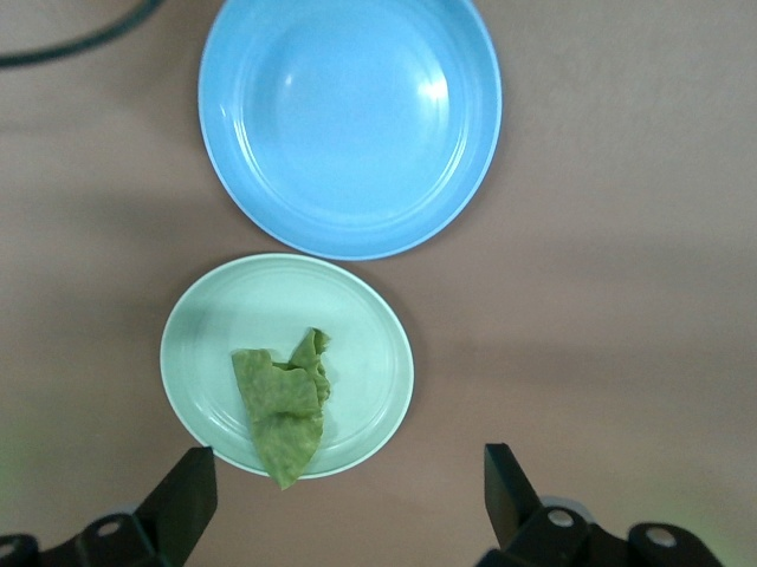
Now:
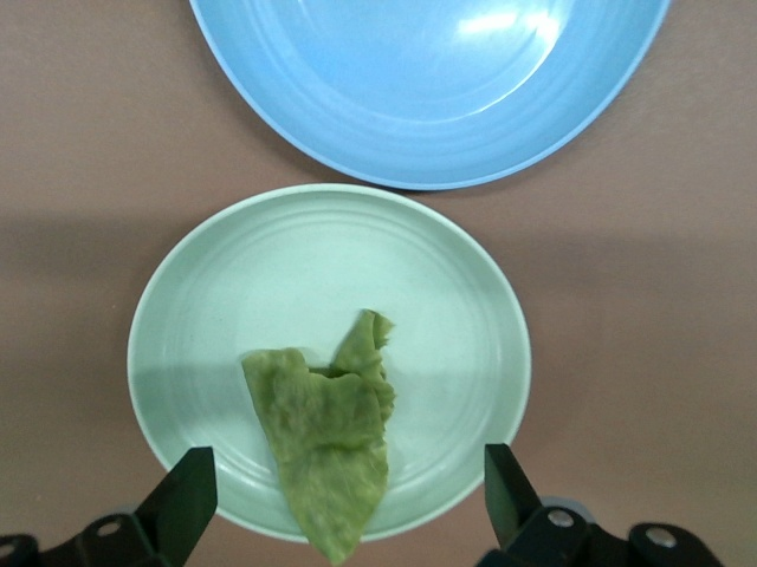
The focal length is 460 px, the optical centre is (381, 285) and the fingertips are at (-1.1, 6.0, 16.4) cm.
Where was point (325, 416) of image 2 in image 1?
[281, 394]
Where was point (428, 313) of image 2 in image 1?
[353, 332]
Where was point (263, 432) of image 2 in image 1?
[242, 402]
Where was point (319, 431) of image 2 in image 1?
[277, 404]
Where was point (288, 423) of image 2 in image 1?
[258, 397]
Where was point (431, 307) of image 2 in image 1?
[355, 328]
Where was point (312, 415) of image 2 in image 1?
[273, 393]
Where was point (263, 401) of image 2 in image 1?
[243, 381]
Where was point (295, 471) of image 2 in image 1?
[261, 428]
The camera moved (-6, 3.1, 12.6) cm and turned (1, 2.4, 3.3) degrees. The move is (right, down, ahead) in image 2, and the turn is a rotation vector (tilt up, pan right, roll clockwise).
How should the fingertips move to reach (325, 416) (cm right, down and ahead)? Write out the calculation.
In image 1: (281, 394)
Lens distortion: small
Without the rotation = (281, 394) rotated by (-1, -2.4, -3.3) degrees = (267, 410)
Disparity in x = 267 − 325 = -58 px
Pixels from centre = 267 − 381 = -114 px
Depth = (focal length × move right − pixels from centre × move ahead) ÷ disparity = (460 × (-6) − (-114) × 12.6) ÷ (-58) = (-2760 − (-1436.4)) ÷ (-58) = -1323.6 ÷ (-58) = 22.8 cm
Right of the camera = (x − centre x) × depth ÷ focal length = (325 − 381) × 22.8 ÷ 460 = -2.8 cm
Down from the camera = (y − centre y) × depth ÷ focal length = (416 − 285) × 22.8 ÷ 460 = 6.5 cm
Offset = (right, down, depth) − fingertips = (-2.8, 6.5, 22.8) − (-1.1, 6.0, 16.4) = (-1.7, 0.5, 6.4) cm
If I closed now, would that point be between the fingertips? no
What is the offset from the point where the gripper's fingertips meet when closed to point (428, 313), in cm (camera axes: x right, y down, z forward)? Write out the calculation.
In image 1: (353, 332)
Lens distortion: small
Without the rotation = (353, 332) rotated by (-1, -2.4, -3.3) degrees = (337, 342)
Disparity in x = 337 − 428 = -91 px
Pixels from centre = 337 − 381 = -44 px
Depth = (focal length × move right − pixels from centre × move ahead) ÷ disparity = (460 × (-6) − (-44) × 12.6) ÷ (-91) = (-2760 − (-554.4)) ÷ (-91) = -2205.6 ÷ (-91) = 24.2 cm
Right of the camera = (x − centre x) × depth ÷ focal length = (428 − 381) × 24.2 ÷ 460 = 2.5 cm
Down from the camera = (y − centre y) × depth ÷ focal length = (313 − 285) × 24.2 ÷ 460 = 1.5 cm
Offset = (right, down, depth) − fingertips = (2.5, 1.5, 24.2) − (-1.1, 6.0, 16.4) = (3.6, -4.5, 7.8) cm
If I closed now, would that point be between the fingertips? no
